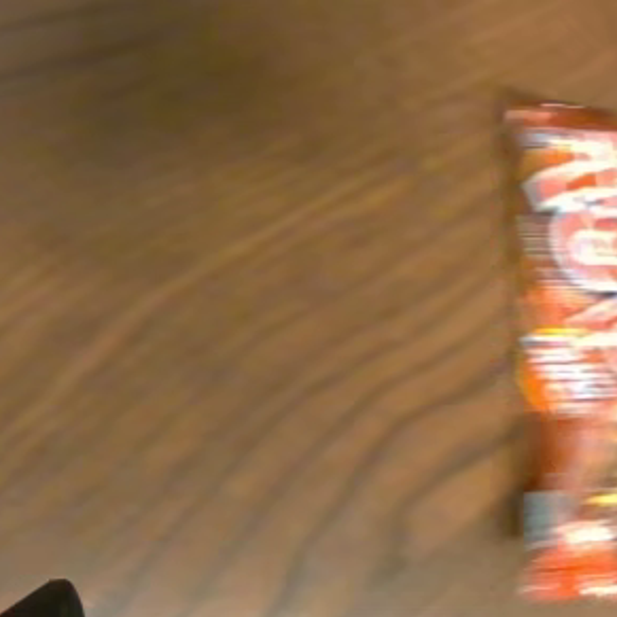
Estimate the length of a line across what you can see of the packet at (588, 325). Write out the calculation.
True size ≈ 18.7 cm
Edges: (580, 106), (598, 596)
Size in the image = √((598 − 580)² + (596 − 106)²) = 490 px
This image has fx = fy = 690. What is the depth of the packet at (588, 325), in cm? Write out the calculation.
Distance from the camera = focal length × true size ÷ size in the image = 690 × 18.7 ÷ 490 = 26.3 cm
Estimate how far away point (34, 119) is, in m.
0.208
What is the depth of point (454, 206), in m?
0.248
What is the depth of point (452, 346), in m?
0.246
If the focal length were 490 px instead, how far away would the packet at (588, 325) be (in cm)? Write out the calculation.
Distance from the camera = focal length × true size ÷ size in the image = 490 × 18.7 ÷ 490 = 18.7 cm
